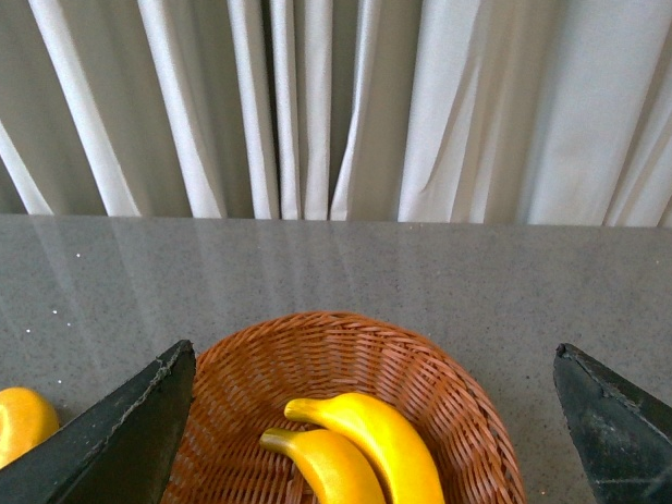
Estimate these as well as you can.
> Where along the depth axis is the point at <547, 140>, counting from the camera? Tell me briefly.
The point at <547, 140> appears at a camera distance of 55.8cm.
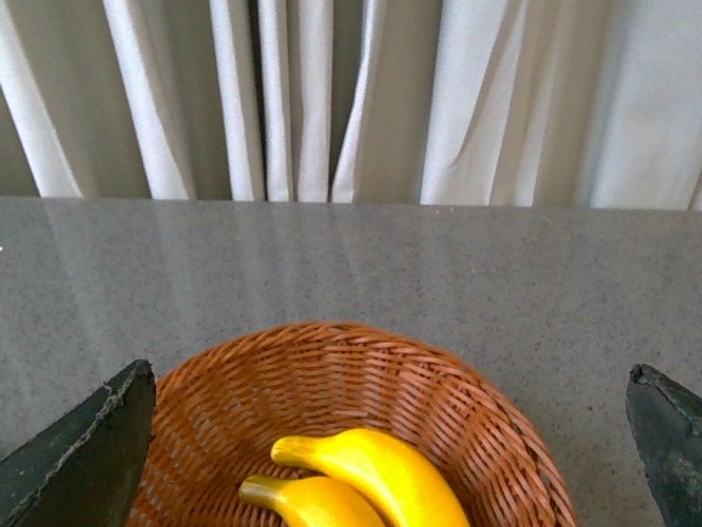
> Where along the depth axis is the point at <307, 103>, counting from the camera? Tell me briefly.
The point at <307, 103> appears at a camera distance of 56.3cm.
